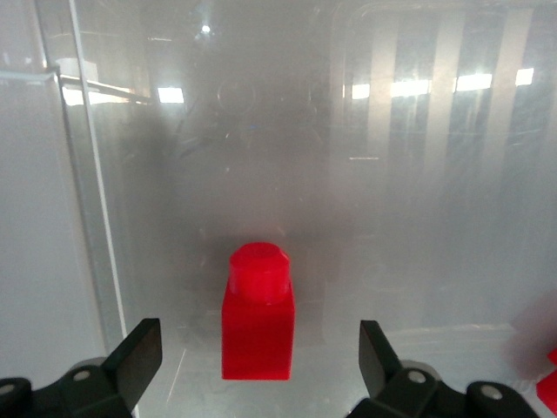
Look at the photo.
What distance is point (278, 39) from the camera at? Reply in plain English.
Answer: 14.1 cm or so.
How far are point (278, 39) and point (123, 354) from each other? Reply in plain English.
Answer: They're about 13.7 cm apart.
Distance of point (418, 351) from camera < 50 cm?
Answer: Yes
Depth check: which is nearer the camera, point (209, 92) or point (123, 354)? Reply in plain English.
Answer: It's point (123, 354).
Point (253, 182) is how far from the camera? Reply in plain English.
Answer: About 16.0 cm from the camera.
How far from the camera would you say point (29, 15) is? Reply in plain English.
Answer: Close to 13.6 cm.
